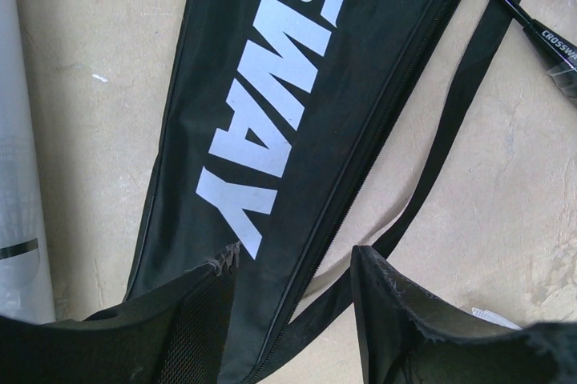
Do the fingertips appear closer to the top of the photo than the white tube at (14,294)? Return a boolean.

True

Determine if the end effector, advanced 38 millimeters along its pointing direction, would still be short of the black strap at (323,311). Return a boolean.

False

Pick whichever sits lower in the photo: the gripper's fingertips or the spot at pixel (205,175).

The gripper's fingertips

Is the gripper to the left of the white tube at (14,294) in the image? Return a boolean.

False

